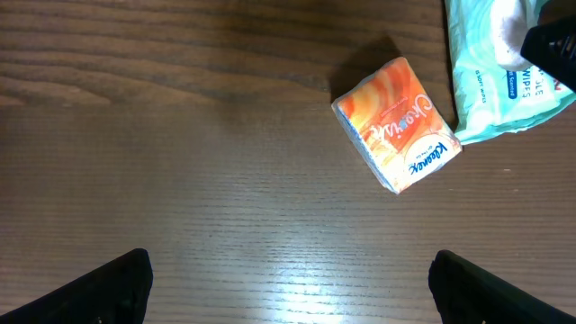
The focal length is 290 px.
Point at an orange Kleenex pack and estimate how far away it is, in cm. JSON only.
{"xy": [407, 143], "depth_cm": 18.2}
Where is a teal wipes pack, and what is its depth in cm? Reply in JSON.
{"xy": [508, 100], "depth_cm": 18.0}
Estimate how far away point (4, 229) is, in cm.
21.5
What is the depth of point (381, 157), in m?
0.186
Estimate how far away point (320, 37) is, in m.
0.202
